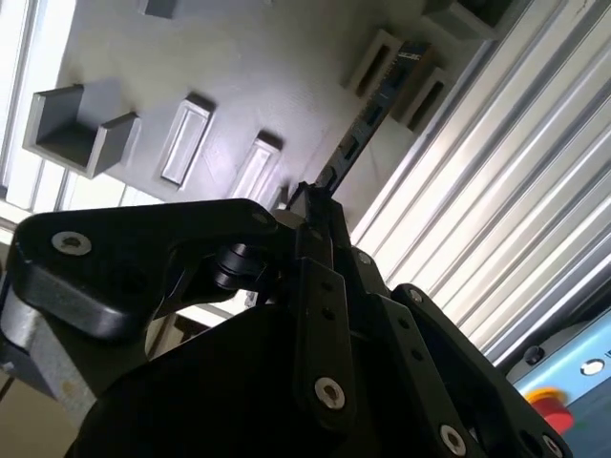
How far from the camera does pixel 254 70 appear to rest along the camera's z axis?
0.719 feet

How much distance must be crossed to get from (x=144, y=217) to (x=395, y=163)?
0.190 meters

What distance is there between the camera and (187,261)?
0.091m

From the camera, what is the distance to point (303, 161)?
244 mm

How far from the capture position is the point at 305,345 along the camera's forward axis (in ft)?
0.229

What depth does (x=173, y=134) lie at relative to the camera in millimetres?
228

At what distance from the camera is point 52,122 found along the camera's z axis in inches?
8.24

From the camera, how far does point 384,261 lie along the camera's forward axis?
0.947 ft

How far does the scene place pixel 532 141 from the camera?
9.70 inches

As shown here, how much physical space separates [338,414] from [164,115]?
217 millimetres

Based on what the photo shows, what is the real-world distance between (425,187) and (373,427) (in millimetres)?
216

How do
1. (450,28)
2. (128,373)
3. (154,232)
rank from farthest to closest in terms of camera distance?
(450,28), (154,232), (128,373)

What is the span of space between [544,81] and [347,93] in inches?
4.82

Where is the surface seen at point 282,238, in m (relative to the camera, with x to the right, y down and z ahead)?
(-0.006, 0.003, 0.109)

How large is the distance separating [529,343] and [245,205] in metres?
0.321

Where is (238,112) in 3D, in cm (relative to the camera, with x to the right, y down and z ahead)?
(-4.0, -7.1, 23.0)

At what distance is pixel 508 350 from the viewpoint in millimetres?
331

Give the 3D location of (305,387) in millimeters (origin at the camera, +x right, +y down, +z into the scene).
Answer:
(0, 26, 61)

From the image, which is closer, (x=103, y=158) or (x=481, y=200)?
(x=103, y=158)

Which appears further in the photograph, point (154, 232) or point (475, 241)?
point (475, 241)

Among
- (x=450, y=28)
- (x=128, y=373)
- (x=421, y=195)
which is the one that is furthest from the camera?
(x=421, y=195)

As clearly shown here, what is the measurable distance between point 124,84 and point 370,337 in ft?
0.696

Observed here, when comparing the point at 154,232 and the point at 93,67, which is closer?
the point at 154,232
